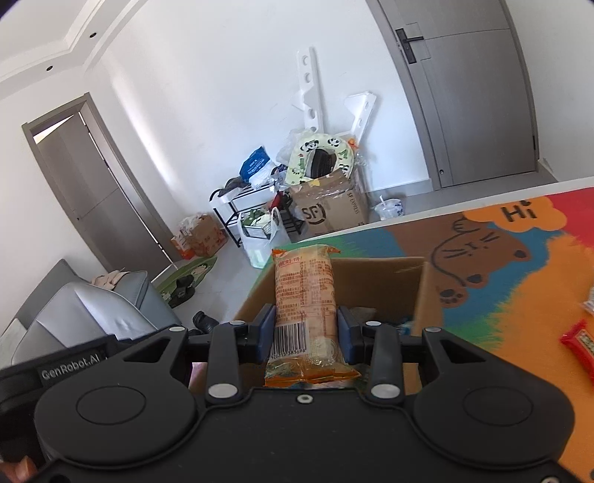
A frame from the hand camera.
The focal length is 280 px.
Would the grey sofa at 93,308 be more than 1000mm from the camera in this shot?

no

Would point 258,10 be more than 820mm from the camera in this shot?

yes

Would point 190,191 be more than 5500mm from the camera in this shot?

no

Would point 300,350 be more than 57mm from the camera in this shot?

yes

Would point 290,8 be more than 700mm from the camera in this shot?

yes

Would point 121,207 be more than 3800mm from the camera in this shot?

no

